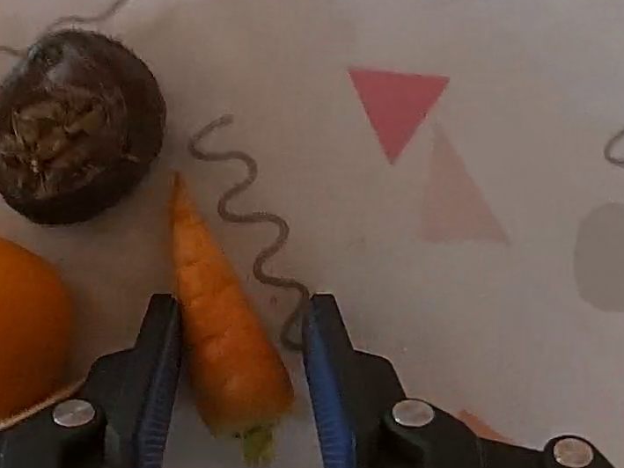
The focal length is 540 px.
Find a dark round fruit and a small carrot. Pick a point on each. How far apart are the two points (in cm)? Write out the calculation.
Dark round fruit: pixel (70, 128), depth ≈ 11.2 cm
Small carrot: pixel (226, 325), depth ≈ 11.2 cm
Offset in the image plane ≈ 5.3 cm
Depth offset = 11.2 - 11.2 = 0.0 cm
Distance = sqrt(offset in the image plane^2 + depth offset^2) = sqrt(5.3^2 + 0.0^2) = 5.3 cm
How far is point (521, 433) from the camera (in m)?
0.115
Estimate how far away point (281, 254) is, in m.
0.127
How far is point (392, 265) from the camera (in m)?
0.126
